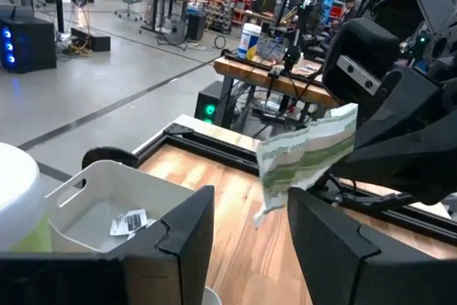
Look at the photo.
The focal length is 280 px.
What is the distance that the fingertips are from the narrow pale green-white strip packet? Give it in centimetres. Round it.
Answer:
3 cm
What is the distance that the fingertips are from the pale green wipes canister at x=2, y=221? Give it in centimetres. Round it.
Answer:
16 cm
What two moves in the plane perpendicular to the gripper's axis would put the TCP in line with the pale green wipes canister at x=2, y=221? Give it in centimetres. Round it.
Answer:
left: 15 cm, then down: 4 cm
